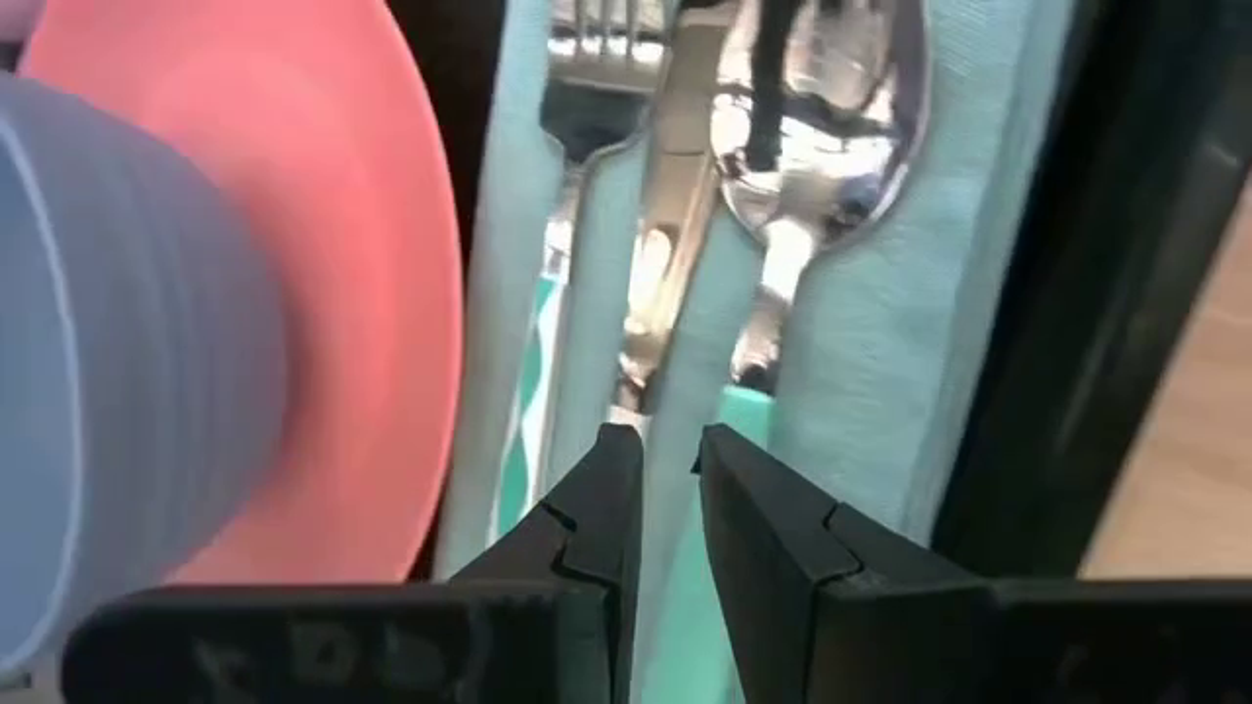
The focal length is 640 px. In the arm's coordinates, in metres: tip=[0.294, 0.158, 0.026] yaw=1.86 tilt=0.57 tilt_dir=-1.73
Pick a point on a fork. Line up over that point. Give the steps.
Fork: pixel (580, 118)
Going straight down, the gripper lands at: (733, 430)
Error right in the image ≈ -0.036 m
Error up in the image ≈ 0.064 m
Image right, in the arm's axes = (cos(yaw), sin(yaw)) = (cos(1.86), sin(1.86)) = (-0.285, 0.958)
Image up, in the arm's axes = (-sin(yaw), cos(yaw)) = (-0.958, -0.285)
Move = error right · image right + error up · image up = -0.036 · (-0.285, 0.958) + 0.064 · (-0.958, -0.285) = (-0.051, -0.053) m
Goal = tip + move = (0.294, 0.158) + (-0.051, -0.053) = (0.243, 0.105) m
Distance to move = √((-0.051)² + (-0.053)²) = 0.074 m
Lined up before moving (within 0.02 m)? 0.074 ≥ 0.02, so no
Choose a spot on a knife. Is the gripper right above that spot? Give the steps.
Knife: pixel (666, 214)
Going straight down, the gripper lands at: (733, 430)
Error right in the image ≈ -0.015 m
Error up in the image ≈ 0.043 m
Image right, in the arm's axes = (cos(yaw), sin(yaw)) = (cos(1.86), sin(1.86)) = (-0.285, 0.958)
Image up, in the arm's axes = (-sin(yaw), cos(yaw)) = (-0.958, -0.285)
Move = error right · image right + error up · image up = -0.015 · (-0.285, 0.958) + 0.043 · (-0.958, -0.285) = (-0.037, -0.027) m
Goal = tip + move = (0.294, 0.158) + (-0.037, -0.027) = (0.257, 0.131) m
Distance to move = √((-0.037)² + (-0.027)²) = 0.046 m
Lined up (within 0.02 m)? 0.046 ≥ 0.02, so no
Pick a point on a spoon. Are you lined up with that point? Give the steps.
Spoon: pixel (812, 137)
Going straight down, the gripper lands at: (733, 430)
Error right in the image ≈ 0.014 m
Error up in the image ≈ 0.055 m
Image right, in the arm's axes = (cos(yaw), sin(yaw)) = (cos(1.86), sin(1.86)) = (-0.285, 0.958)
Image up, in the arm's axes = (-sin(yaw), cos(yaw)) = (-0.958, -0.285)
Move = error right · image right + error up · image up = 0.014 · (-0.285, 0.958) + 0.055 · (-0.958, -0.285) = (-0.057, -0.002) m
Goal = tip + move = (0.294, 0.158) + (-0.057, -0.002) = (0.237, 0.156) m
Distance to move = √((-0.057)² + (-0.002)²) = 0.057 m
Lined up (within 0.02 m)? 0.057 ≥ 0.02, so no
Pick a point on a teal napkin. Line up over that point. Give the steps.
Teal napkin: pixel (881, 333)
Going straight down, the gripper lands at: (733, 430)
Error right in the image ≈ 0.027 m
Error up in the image ≈ 0.021 m
Image right, in the arm's axes = (cos(yaw), sin(yaw)) = (cos(1.86), sin(1.86)) = (-0.285, 0.958)
Image up, in the arm's axes = (-sin(yaw), cos(yaw)) = (-0.958, -0.285)
Move = error right · image right + error up · image up = 0.027 · (-0.285, 0.958) + 0.021 · (-0.958, -0.285) = (-0.028, 0.020) m
Goal = tip + move = (0.294, 0.158) + (-0.028, 0.020) = (0.266, 0.178) m
Distance to move = √((-0.028)² + 0.020²) = 0.034 m
Lined up before moving (within 0.02 m)? 0.034 ≥ 0.02, so no
